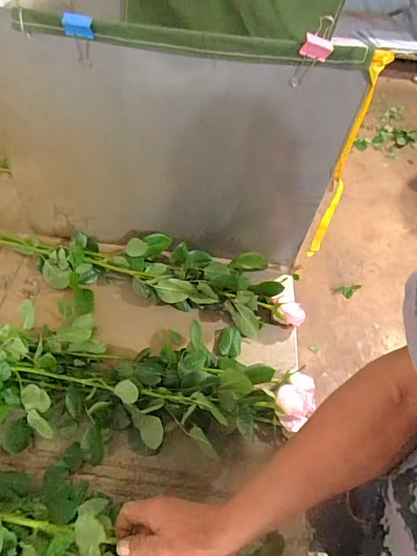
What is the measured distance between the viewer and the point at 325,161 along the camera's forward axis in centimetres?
60.9

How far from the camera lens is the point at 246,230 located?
0.736 m

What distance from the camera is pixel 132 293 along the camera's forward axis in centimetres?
71.5

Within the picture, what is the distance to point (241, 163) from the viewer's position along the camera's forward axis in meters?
0.631

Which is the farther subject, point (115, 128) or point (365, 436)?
point (115, 128)

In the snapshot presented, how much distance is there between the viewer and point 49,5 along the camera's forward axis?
1.626m

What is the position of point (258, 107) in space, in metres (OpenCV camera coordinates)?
(0.065, -0.225, 0.543)

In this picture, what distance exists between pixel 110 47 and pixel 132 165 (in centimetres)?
19.6

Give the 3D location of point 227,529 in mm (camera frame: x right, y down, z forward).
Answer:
(17, 242, 395)

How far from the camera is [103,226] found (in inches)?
28.97

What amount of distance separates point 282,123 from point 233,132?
0.069 meters

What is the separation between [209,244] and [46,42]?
40.9 cm

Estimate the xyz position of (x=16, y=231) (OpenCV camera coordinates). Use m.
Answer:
(-0.364, -0.087, 0.755)

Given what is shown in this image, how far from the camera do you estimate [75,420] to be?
56.9cm

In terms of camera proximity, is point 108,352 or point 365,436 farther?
point 108,352

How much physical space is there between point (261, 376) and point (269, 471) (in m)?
0.227

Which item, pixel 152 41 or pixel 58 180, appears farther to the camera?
pixel 58 180

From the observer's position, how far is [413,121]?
2498 millimetres

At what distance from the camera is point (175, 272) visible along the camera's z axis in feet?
2.406

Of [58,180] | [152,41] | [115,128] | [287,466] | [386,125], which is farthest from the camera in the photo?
[386,125]

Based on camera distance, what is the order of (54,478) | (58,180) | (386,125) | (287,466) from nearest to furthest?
(287,466) < (54,478) < (58,180) < (386,125)

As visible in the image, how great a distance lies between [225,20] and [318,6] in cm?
19.6

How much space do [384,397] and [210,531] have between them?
0.213m
